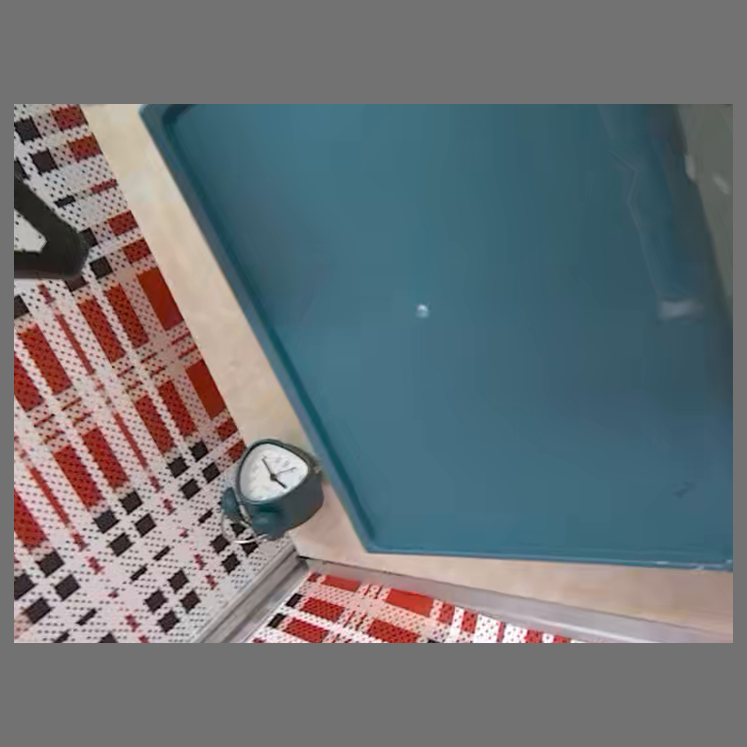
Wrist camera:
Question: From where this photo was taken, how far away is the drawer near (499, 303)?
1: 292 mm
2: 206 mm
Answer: 2: 206 mm

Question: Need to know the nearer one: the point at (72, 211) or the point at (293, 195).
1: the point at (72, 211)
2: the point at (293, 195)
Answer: 2: the point at (293, 195)

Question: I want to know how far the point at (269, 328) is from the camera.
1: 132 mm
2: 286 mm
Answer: 2: 286 mm

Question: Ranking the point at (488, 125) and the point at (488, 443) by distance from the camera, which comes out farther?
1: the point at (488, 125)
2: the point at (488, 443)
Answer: 2: the point at (488, 443)

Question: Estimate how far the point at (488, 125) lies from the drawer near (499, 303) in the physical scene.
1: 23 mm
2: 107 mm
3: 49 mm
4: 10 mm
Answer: 3: 49 mm

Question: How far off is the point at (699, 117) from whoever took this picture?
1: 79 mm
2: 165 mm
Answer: 2: 165 mm

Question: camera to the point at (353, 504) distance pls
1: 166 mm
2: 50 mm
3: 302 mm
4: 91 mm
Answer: 3: 302 mm

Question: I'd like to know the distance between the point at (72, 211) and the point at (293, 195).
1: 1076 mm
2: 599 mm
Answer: 2: 599 mm

